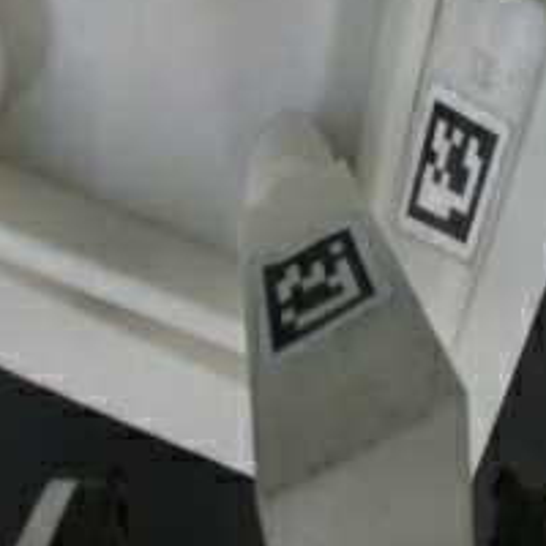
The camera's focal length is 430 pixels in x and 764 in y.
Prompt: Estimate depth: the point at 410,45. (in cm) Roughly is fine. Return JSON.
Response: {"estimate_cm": 11}

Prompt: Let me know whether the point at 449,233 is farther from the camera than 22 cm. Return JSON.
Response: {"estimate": false}

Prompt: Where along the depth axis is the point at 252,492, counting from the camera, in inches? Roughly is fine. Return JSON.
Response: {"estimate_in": 7}

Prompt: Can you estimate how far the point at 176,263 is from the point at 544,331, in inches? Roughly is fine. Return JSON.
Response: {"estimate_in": 6}

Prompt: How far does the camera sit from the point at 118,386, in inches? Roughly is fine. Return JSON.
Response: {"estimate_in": 6}

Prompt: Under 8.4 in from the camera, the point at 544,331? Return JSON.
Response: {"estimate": true}

